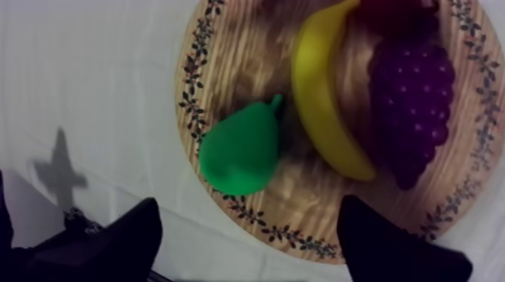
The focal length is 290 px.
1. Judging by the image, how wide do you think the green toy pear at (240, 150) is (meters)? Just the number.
0.062
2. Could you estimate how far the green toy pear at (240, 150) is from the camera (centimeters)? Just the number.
22.3
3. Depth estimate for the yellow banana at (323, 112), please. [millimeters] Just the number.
213
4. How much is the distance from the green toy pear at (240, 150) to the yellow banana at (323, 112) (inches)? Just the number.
2.7
